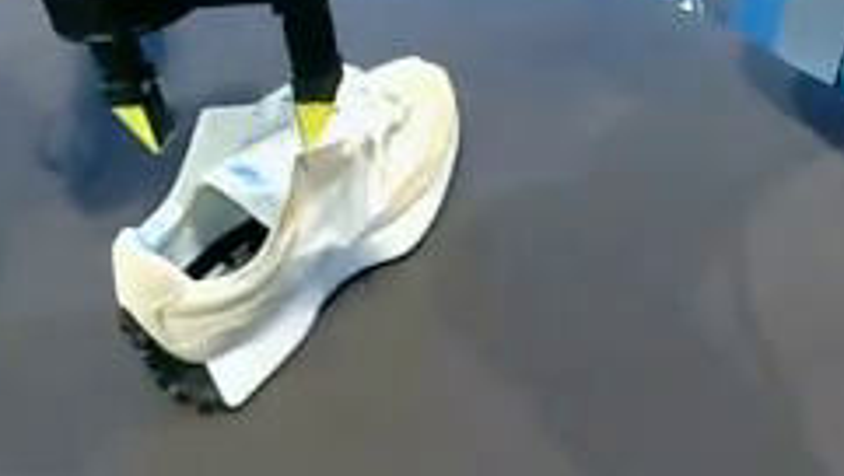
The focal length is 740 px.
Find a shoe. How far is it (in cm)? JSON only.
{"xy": [236, 285], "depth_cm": 40.1}
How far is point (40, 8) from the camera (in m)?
0.81
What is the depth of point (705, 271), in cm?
45.1
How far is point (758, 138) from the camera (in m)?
0.51
